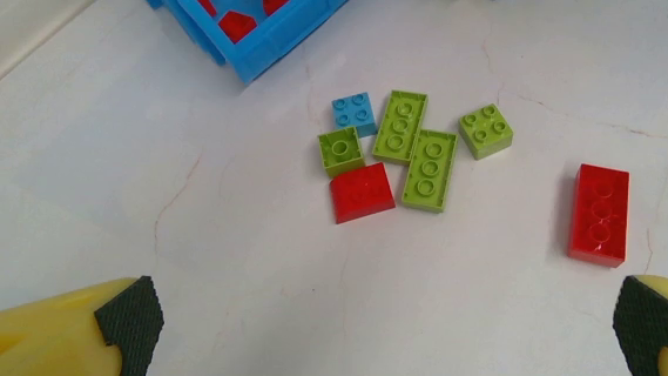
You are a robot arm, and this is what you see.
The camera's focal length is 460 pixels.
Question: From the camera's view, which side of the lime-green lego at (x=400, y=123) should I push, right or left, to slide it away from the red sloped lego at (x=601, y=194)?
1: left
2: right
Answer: 2: right

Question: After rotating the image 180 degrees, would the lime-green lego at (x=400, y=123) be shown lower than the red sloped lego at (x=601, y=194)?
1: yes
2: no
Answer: 1: yes

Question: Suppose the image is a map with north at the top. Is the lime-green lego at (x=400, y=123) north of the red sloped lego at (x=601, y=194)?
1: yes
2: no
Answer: 1: yes

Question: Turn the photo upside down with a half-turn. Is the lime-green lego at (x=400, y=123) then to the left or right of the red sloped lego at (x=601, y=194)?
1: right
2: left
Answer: 1: right

